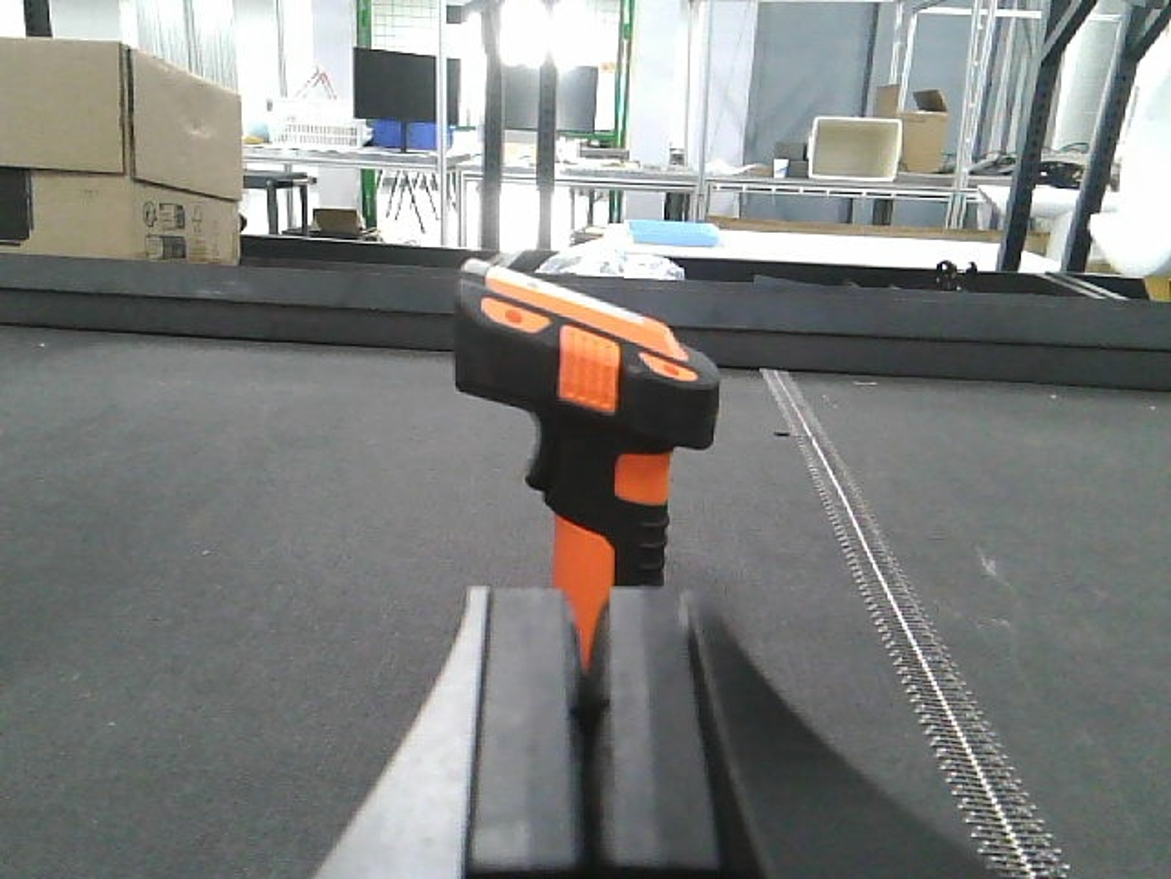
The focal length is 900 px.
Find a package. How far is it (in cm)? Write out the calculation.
Location: (119, 145)
Opposite edges: (114, 258), (124, 45)
Size in pixels = sqrt((124 - 114)**2 + (258 - 45)**2) = 213 px
True size ~ 21.7 cm
Distance from the camera = focal length * true size / size in pixels = 900 * 21.7 / 213 = 91.7 cm
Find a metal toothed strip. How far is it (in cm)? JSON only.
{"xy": [1014, 843], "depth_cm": 32.7}
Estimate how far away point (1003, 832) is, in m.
0.33
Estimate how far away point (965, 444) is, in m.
0.74
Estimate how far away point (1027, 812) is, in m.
0.34
